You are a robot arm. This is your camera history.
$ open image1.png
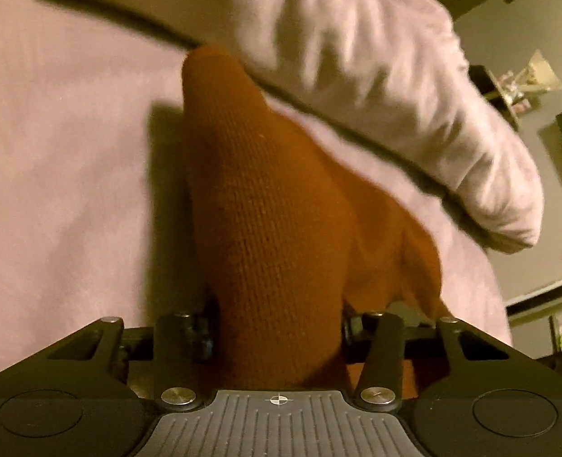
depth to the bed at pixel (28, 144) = 143 millimetres
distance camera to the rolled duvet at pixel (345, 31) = 263 millimetres
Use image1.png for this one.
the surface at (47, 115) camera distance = 155 millimetres
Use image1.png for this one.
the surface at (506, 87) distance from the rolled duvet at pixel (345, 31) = 2019 millimetres
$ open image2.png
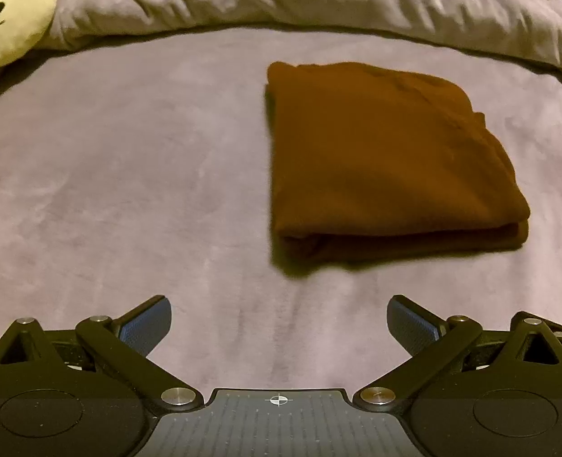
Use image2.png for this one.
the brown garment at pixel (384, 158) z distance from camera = 254 millimetres
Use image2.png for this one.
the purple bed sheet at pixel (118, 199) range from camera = 305 millimetres
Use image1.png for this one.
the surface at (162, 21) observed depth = 225 millimetres
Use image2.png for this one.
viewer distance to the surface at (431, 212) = 237 millimetres
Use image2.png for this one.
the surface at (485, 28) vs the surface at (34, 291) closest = the surface at (34, 291)
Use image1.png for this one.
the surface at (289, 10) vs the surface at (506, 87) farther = the surface at (506, 87)
